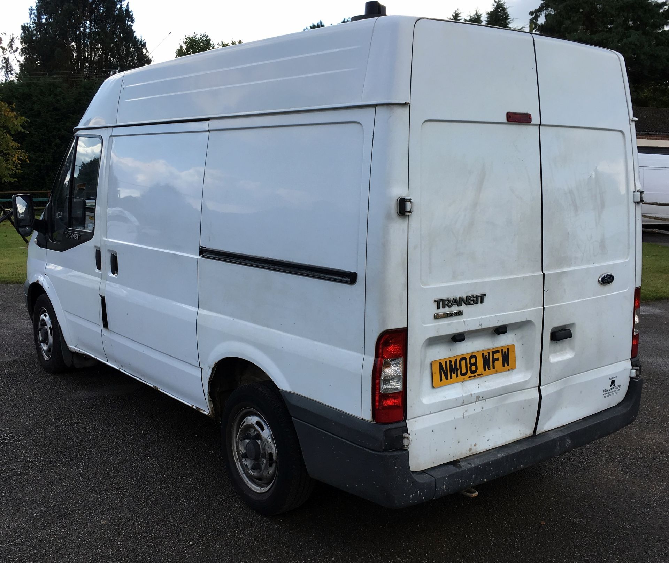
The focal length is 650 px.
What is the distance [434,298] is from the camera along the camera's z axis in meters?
2.90

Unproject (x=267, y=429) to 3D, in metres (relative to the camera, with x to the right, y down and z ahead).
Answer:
(-0.37, 0.80, 3.53)

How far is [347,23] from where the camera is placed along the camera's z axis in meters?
2.93

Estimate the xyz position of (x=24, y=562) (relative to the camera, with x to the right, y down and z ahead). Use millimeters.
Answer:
(-1508, 1368, 3150)

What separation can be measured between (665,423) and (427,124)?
136 inches

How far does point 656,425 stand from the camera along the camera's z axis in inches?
193

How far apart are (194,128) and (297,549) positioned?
8.03ft

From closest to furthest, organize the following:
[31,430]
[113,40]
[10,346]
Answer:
[31,430] < [10,346] < [113,40]

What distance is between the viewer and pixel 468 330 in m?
3.03

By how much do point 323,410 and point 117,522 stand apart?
1397 mm

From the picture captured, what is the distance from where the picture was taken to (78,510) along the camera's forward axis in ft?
11.9

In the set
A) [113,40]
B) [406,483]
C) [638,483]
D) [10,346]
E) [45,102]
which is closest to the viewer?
[406,483]

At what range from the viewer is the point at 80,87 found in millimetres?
28719

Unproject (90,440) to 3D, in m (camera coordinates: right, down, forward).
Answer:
(-1.72, 1.12, 4.56)

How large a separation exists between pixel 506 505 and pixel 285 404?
4.73ft

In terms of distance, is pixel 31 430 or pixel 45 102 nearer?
pixel 31 430

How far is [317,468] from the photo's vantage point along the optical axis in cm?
316

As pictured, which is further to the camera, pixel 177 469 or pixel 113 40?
pixel 113 40

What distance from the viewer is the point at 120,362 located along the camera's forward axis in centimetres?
482

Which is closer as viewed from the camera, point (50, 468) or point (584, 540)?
point (584, 540)

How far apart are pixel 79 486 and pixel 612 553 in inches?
118

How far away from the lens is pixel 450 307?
2.96m

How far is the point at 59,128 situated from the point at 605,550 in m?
28.5
